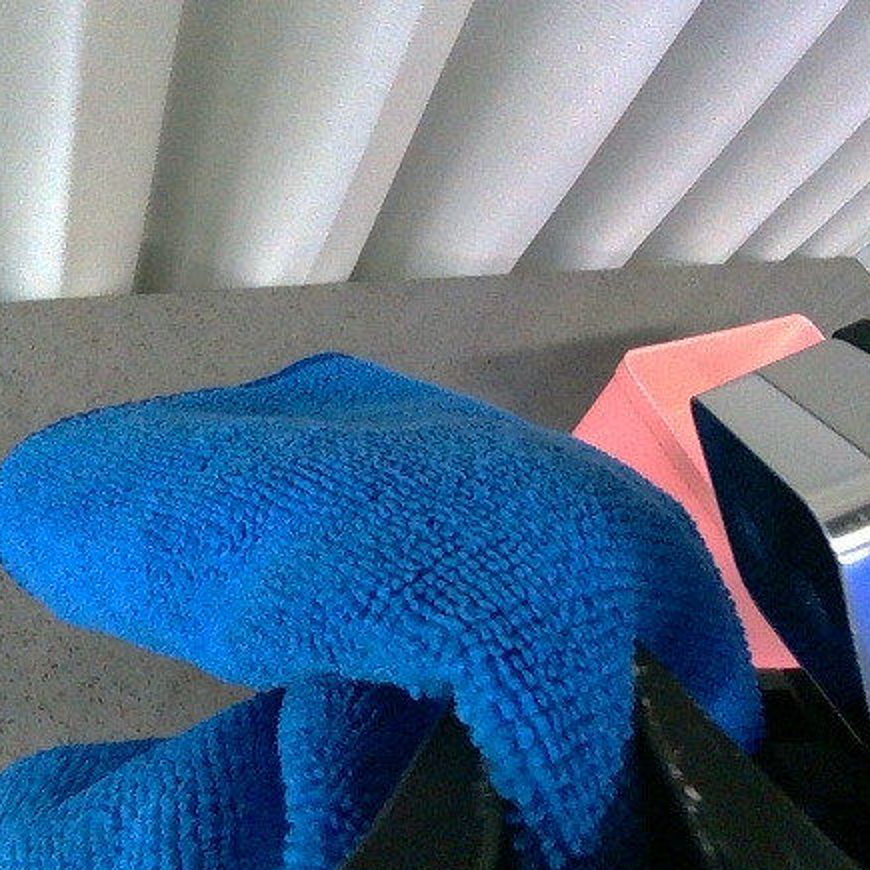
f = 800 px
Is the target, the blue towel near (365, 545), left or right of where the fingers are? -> left
